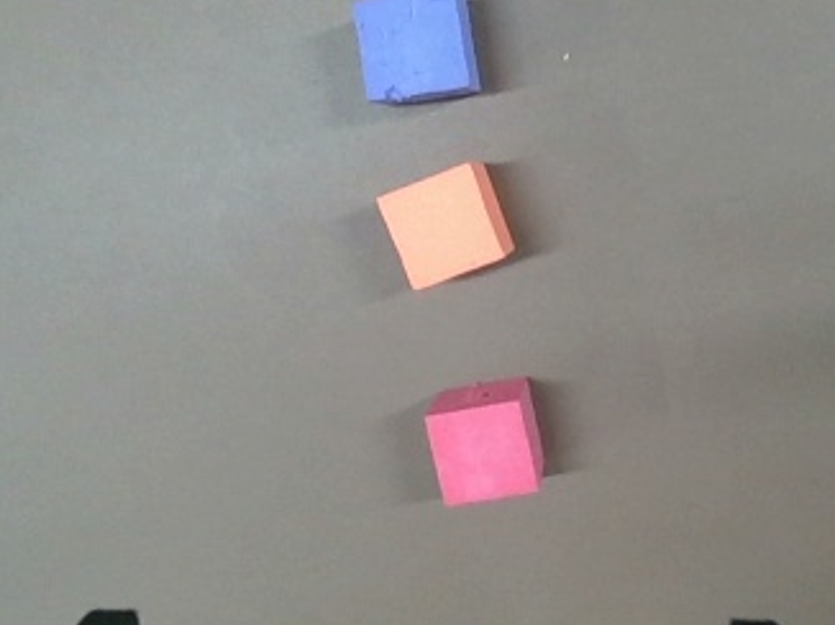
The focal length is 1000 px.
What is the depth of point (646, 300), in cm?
64.1
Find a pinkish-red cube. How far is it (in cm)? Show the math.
Location: (480, 423)
Edge pixels: (433, 450), (539, 433)
Size in the image = √((539 - 433)² + (450 - 433)²) = 107 px
Real size ≈ 6.6 cm
Distance = focal length × real size / size in the image = 1000 × 6.6 / 107 = 61.7 cm
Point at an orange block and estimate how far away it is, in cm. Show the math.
Location: (446, 224)
Edge pixels: (395, 244), (498, 206)
Size in the image = √((498 - 395)² + (244 - 206)²) = 110 px
Real size ≈ 6.5 cm
Distance = focal length × real size / size in the image = 1000 × 6.5 / 110 = 59.1 cm
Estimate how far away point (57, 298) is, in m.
0.68
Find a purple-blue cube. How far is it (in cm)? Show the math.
Location: (418, 57)
Edge pixels: (362, 54), (471, 37)
Size in the image = √((471 - 362)² + (54 - 37)²) = 110 px
Real size ≈ 6.4 cm
Distance = focal length × real size / size in the image = 1000 × 6.4 / 110 = 58.2 cm
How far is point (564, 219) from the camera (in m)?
0.64
